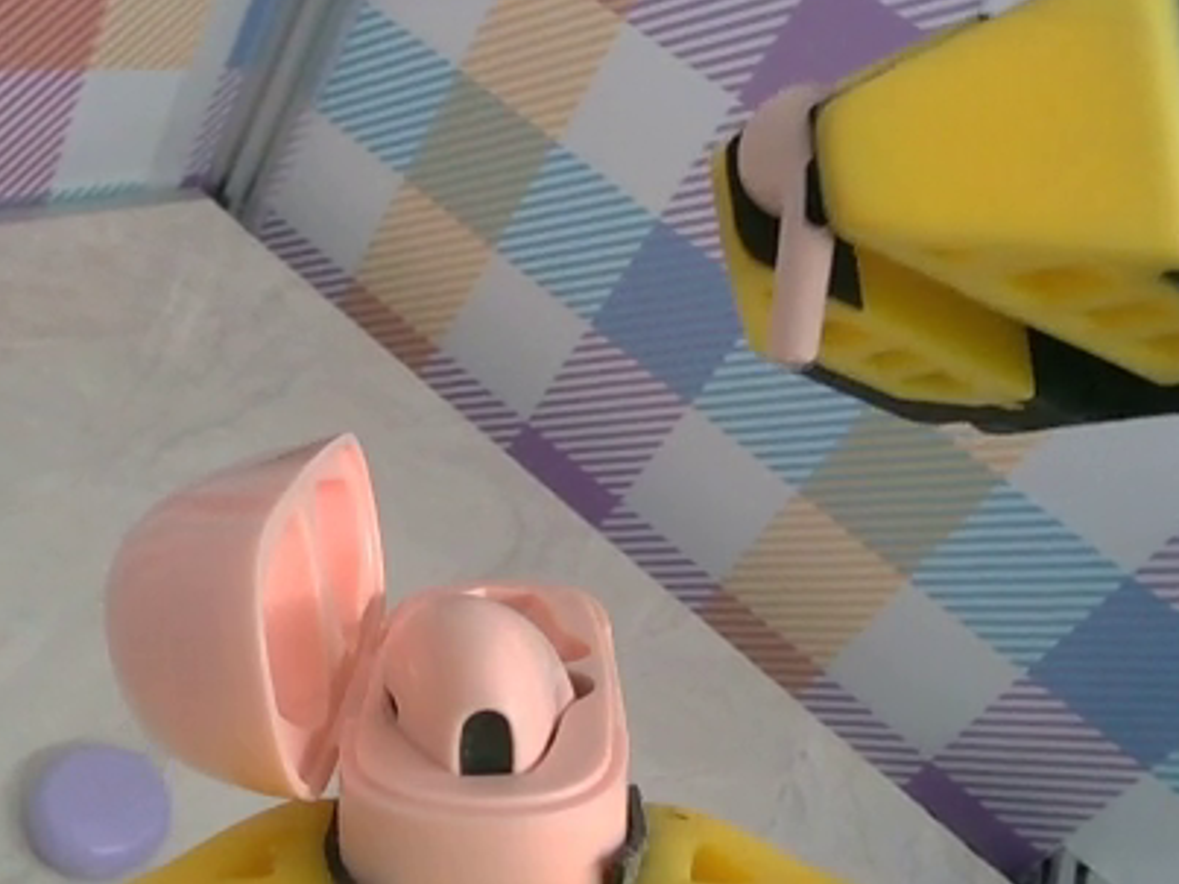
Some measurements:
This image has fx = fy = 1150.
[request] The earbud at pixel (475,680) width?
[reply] 1.4 centimetres.
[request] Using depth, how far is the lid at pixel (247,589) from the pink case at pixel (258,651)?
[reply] 0.4 centimetres.
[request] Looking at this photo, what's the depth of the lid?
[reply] 7.7 centimetres.
